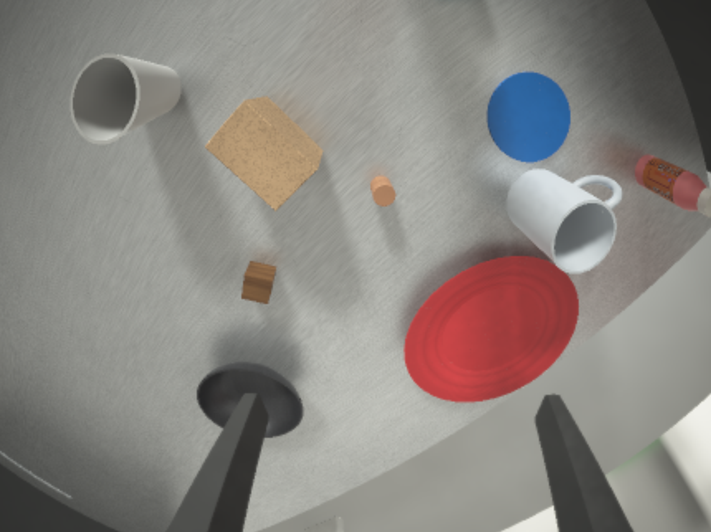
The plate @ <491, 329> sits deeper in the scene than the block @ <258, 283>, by 8.0 cm.
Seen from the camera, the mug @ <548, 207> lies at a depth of 28.0 cm.
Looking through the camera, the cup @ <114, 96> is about 24.4 cm away.
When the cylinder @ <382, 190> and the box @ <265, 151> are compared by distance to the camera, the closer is the box.
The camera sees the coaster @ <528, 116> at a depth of 30.7 cm.
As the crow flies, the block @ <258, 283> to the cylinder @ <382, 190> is 15.6 cm.
